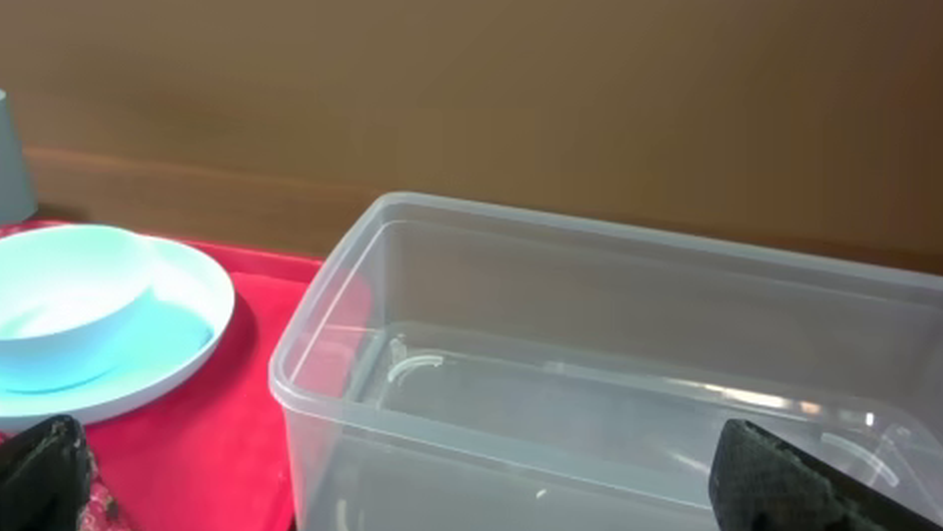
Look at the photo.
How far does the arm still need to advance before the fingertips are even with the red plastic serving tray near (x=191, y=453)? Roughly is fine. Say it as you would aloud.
One hundred sixty-nine millimetres
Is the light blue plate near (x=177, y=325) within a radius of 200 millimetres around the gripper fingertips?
No
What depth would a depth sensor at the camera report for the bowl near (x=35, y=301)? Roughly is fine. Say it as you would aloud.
Four hundred twelve millimetres
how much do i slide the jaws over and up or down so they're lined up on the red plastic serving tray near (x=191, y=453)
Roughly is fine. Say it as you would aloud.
One hundred five millimetres to the left; one hundred seventy-two millimetres down
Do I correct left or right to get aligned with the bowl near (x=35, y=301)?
Left
